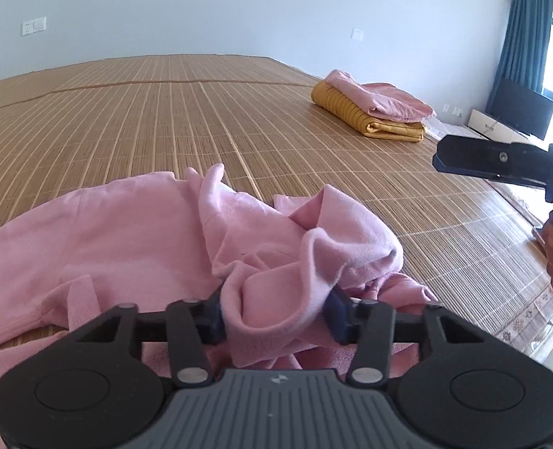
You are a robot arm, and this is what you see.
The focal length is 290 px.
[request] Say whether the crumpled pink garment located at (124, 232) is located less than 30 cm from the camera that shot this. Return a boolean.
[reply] True
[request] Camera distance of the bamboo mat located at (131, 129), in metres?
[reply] From where the picture was taken, the bamboo mat located at (131, 129) is about 0.415 m away.
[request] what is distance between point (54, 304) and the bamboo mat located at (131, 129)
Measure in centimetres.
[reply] The 3D distance between point (54, 304) and the bamboo mat located at (131, 129) comes to 34.5 cm.
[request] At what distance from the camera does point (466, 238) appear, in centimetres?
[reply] The estimated depth of point (466, 238) from the camera is 32.0 cm.
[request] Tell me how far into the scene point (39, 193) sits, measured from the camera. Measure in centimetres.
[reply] In camera coordinates, point (39, 193) has a depth of 25.7 cm.
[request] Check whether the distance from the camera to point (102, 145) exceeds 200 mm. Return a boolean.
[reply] True
